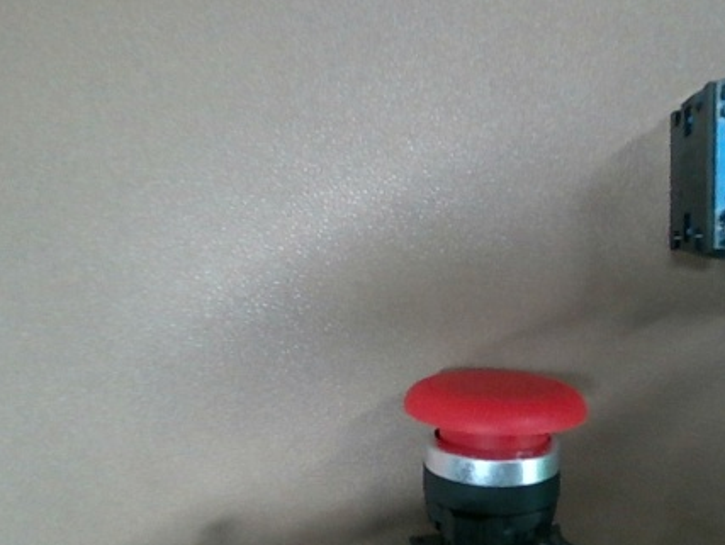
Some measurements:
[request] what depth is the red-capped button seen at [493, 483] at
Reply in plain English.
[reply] Maybe 13 centimetres.
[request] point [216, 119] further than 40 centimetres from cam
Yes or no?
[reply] No
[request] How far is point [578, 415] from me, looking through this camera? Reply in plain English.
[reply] It's about 14 centimetres away.
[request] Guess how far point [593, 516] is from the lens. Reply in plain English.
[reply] Depth: 15 centimetres.
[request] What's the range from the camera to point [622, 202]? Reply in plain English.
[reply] Point [622, 202] sits about 15 centimetres away.
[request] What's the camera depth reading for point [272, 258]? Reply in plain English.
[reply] Maybe 16 centimetres.
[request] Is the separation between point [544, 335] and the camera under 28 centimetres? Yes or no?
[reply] Yes
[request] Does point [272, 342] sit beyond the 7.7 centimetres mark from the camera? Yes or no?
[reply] Yes
